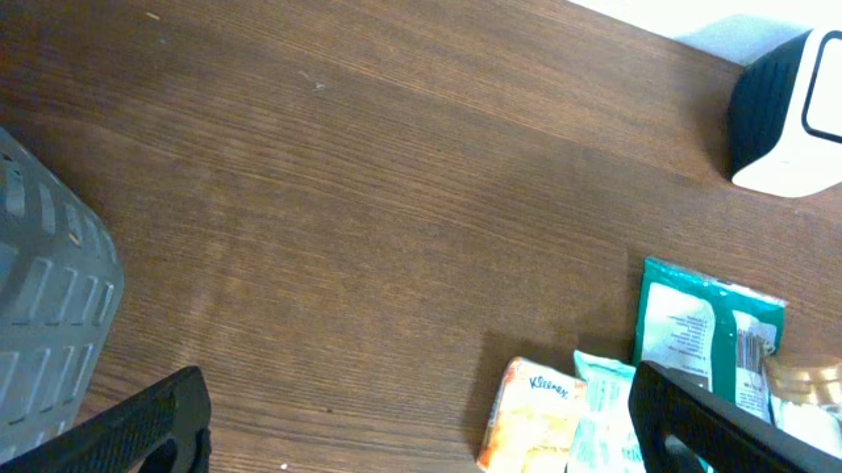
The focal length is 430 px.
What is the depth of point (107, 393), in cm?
25.1
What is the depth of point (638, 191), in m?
0.37
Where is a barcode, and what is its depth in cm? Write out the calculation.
Position in the image: (750, 342)
Edge pixels: (748, 368), (752, 334)
Apparent size = √((752 - 748)² + (368 - 334)²) = 34 px
Actual size ≈ 2.8 cm
Distance from the camera = focal length · actual size / apparent size = 430 · 2.8 / 34 = 35.4 cm
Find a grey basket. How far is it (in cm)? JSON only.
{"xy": [62, 281], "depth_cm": 18.8}
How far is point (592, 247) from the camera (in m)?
0.35
